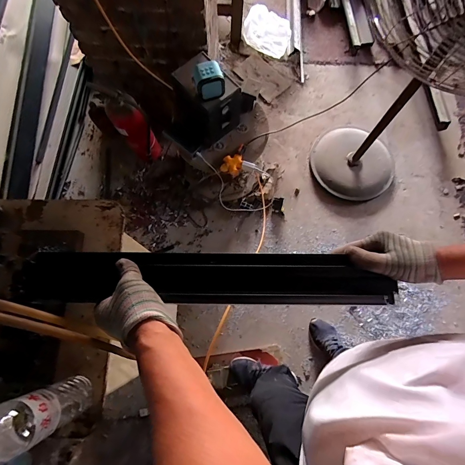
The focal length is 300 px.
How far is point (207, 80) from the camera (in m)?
0.885
